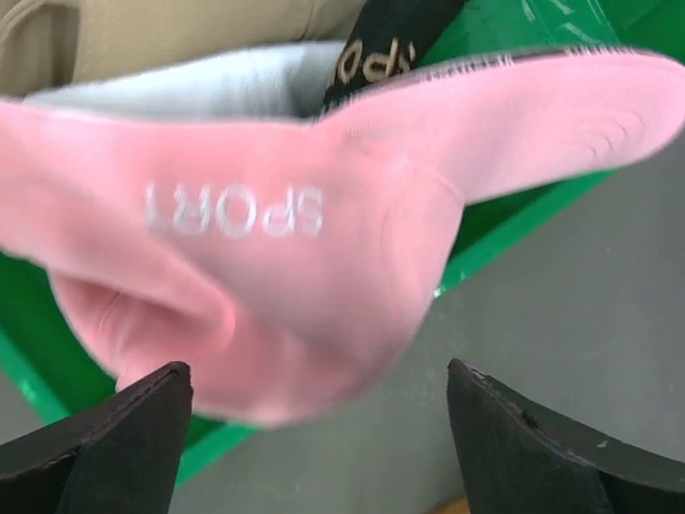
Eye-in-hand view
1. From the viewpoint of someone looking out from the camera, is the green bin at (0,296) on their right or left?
left
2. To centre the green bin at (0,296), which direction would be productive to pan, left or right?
left
